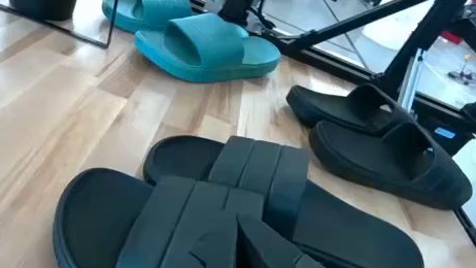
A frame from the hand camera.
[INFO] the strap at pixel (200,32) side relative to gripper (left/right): Left.
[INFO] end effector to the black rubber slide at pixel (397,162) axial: 32.7 cm.
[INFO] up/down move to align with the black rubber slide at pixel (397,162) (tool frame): Down 8.7 cm.
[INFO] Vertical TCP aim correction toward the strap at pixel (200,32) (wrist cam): Up.
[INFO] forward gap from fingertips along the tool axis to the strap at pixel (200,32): 40.8 cm.
